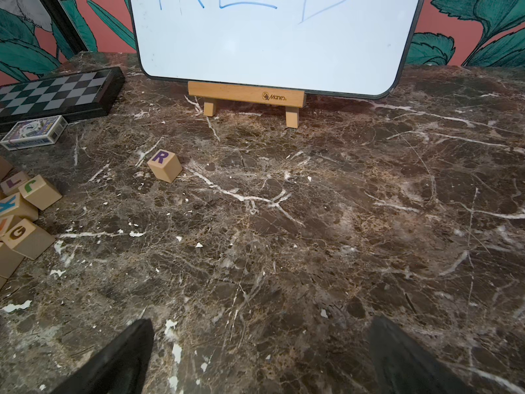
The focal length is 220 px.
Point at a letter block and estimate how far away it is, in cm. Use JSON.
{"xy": [165, 166], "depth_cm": 30.2}
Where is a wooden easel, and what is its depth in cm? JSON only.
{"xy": [285, 97], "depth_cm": 32.1}
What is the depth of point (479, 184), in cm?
26.9
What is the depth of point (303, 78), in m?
0.316
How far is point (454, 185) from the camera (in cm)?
27.1
